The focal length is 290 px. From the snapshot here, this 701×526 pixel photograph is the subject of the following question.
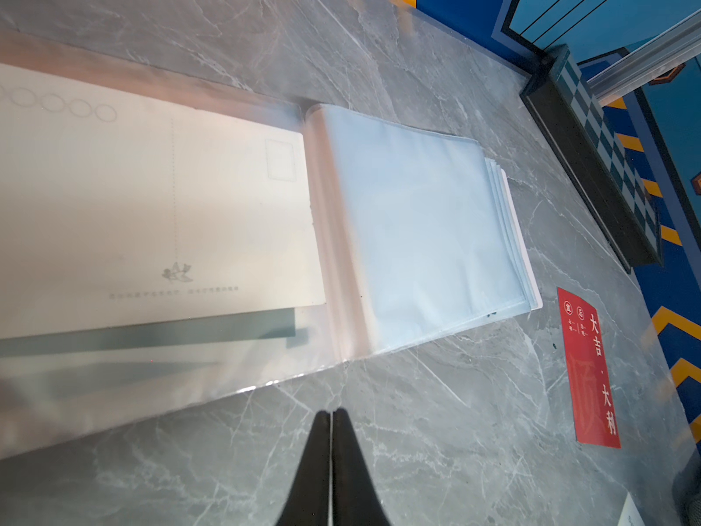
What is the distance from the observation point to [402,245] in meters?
0.19

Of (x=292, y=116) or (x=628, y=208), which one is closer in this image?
(x=292, y=116)

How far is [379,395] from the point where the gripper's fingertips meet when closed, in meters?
0.09

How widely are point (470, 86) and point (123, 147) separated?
361 mm

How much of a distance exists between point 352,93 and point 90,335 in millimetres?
221

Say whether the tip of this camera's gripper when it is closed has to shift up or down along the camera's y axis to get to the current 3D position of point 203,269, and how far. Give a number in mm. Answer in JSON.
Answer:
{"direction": "up", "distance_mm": 46}

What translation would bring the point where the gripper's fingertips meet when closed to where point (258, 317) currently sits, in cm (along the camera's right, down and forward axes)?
(-3.6, -2.6, 3.4)

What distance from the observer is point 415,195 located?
21.3 cm

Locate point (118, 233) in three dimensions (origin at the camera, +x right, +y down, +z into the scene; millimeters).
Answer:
(-89, -11, 107)

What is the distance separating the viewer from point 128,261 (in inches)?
4.22

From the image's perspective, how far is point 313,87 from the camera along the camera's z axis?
0.21 m

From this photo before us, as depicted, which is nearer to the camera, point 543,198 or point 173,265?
point 173,265

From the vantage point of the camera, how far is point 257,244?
0.14m

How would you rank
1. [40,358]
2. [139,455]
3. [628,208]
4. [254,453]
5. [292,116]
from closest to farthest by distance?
[40,358] < [139,455] < [254,453] < [292,116] < [628,208]

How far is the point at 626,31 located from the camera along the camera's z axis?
19.28 inches

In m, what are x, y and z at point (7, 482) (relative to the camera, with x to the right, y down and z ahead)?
(-0.114, 0.069, 0.092)

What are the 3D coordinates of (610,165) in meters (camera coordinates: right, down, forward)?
(0.369, -0.132, 0.441)

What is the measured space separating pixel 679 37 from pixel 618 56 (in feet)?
0.23

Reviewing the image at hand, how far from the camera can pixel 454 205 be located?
0.24 m

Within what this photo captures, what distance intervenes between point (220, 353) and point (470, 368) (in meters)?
0.19

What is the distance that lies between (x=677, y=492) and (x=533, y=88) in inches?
20.08

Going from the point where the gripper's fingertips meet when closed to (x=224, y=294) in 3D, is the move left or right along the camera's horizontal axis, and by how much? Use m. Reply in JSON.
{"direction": "left", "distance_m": 0.049}

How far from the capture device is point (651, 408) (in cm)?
40.7

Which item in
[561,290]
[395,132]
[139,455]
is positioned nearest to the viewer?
[139,455]

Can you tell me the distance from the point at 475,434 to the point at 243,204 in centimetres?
21.5

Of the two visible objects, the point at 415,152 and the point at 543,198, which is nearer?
the point at 415,152

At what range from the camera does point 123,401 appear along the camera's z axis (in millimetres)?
101
